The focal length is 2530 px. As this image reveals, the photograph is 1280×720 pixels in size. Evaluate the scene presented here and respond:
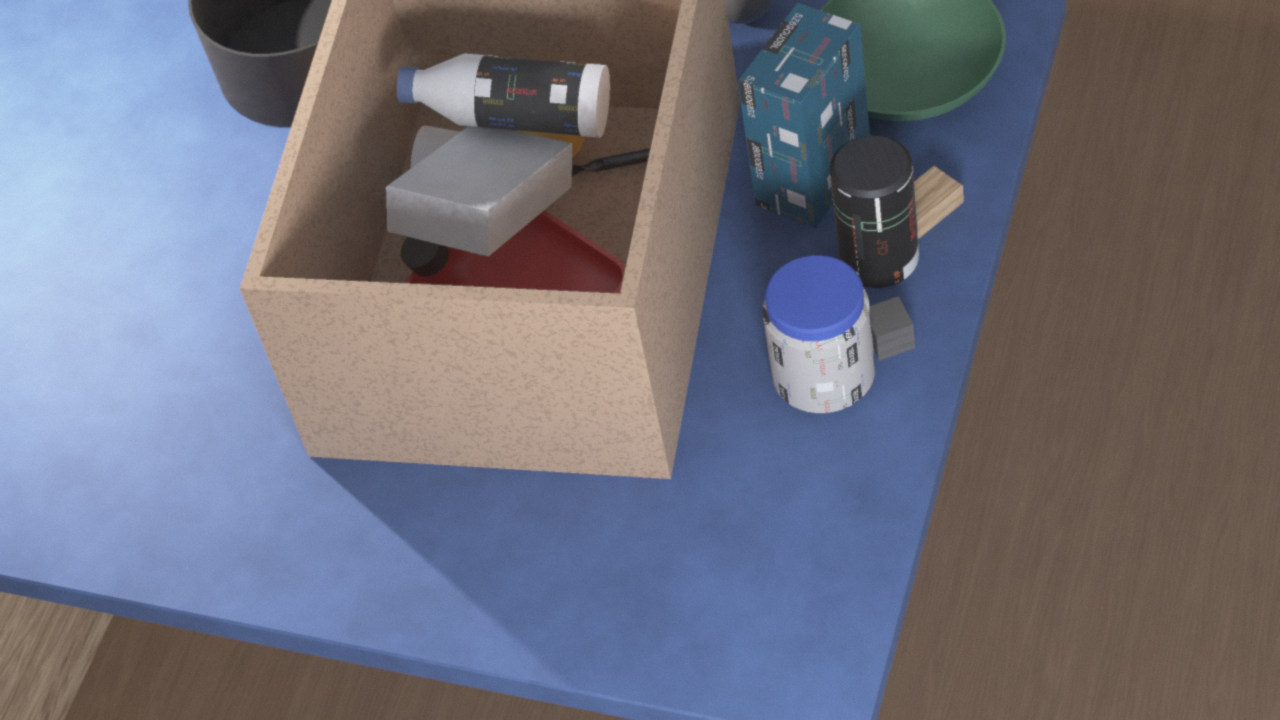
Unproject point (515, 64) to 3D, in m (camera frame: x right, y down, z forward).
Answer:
(-0.102, -0.241, 2.065)

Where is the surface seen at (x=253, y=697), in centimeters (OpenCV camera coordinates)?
(-43.4, 37.9, 283.7)

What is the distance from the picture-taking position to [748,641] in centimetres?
189.8

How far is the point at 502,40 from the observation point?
7.191 ft

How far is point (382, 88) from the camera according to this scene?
84.91 inches

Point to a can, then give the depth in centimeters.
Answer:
(875, 209), 199.9 centimeters

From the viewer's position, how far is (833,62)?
203.2 centimetres

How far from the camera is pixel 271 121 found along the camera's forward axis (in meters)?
2.278

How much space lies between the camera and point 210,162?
2.268 metres

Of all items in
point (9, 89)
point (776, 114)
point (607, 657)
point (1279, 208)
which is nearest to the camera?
point (607, 657)

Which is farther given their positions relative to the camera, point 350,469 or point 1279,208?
point 1279,208

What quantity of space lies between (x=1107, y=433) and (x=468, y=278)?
105.6 centimetres

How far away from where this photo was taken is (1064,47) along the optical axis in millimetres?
3267

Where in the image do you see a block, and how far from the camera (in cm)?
[891,328], 201.7 cm

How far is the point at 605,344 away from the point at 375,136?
0.388m

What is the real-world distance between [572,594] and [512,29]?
20.64 inches

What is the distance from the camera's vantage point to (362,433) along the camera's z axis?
201.4 cm

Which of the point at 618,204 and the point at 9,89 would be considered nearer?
the point at 618,204

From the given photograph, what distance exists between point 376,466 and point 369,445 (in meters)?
0.023
